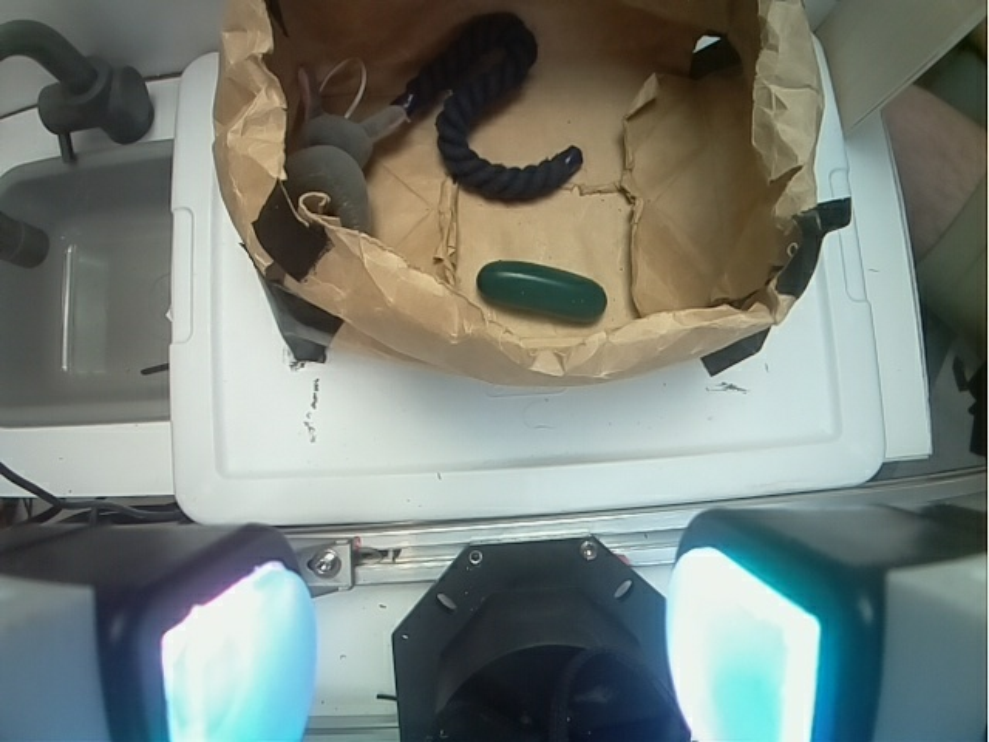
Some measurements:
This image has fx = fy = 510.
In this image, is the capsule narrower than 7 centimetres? Yes.
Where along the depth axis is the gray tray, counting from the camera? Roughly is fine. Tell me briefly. 31 centimetres or so.
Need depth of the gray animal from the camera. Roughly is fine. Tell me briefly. Roughly 26 centimetres.
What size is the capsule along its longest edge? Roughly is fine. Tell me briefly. About 7 centimetres, I think.
